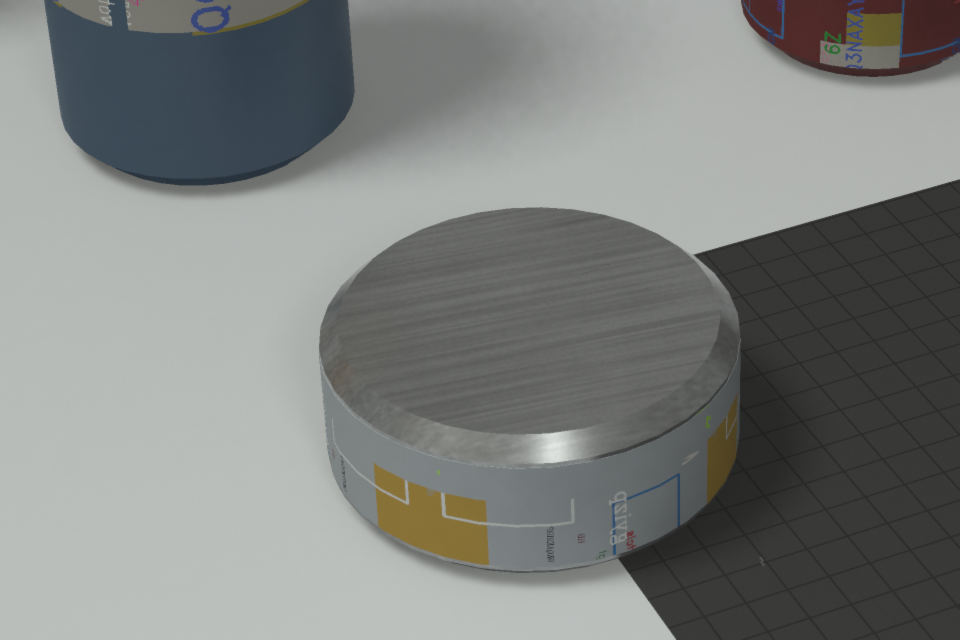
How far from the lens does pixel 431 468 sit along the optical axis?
57.3cm

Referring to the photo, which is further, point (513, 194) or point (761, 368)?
point (513, 194)

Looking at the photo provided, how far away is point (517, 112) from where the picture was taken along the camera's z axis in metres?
0.726

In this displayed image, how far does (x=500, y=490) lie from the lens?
57.1 centimetres

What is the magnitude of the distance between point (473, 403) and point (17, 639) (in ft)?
0.328

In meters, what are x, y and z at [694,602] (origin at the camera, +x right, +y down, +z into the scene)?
(0.042, 0.055, 0.580)

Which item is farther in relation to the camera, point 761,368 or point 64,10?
point 64,10

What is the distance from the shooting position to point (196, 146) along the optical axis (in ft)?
2.268

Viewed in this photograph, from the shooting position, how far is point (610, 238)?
61.9cm

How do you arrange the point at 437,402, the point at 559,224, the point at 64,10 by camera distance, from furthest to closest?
1. the point at 64,10
2. the point at 559,224
3. the point at 437,402

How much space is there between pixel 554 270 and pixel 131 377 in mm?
100

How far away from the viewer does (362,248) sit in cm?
68.2

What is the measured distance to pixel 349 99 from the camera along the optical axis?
2.353 ft

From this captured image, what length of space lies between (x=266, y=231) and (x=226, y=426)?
72 mm

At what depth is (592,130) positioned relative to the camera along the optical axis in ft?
2.355

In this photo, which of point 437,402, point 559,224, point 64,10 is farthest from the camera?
point 64,10

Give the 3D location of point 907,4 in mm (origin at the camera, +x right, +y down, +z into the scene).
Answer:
(102, -76, 714)

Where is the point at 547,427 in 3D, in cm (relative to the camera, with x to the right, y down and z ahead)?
(1.3, 2.1, 56.9)

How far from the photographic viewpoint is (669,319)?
0.595 m

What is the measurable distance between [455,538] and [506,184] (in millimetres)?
141

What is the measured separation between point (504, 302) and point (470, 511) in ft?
0.160

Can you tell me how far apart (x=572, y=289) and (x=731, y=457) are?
0.047 meters
